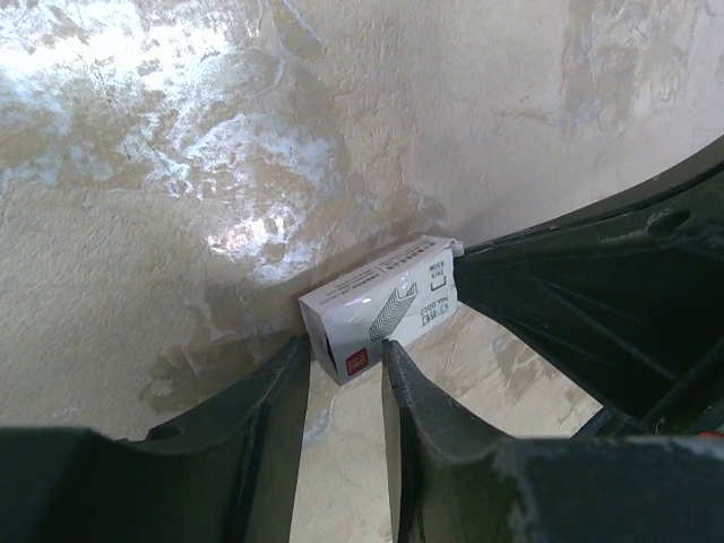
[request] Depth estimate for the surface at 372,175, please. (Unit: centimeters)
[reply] I'd say 15.5 cm.
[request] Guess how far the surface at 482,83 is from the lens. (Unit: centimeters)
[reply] Maybe 17.5 cm.
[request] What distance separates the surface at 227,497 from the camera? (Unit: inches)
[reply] 2.3 in or so.
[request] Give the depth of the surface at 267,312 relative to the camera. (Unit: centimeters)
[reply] Depth: 14.4 cm.
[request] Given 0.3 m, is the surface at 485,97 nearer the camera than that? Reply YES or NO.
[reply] YES
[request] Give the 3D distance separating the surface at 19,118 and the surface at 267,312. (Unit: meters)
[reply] I get 0.080 m.
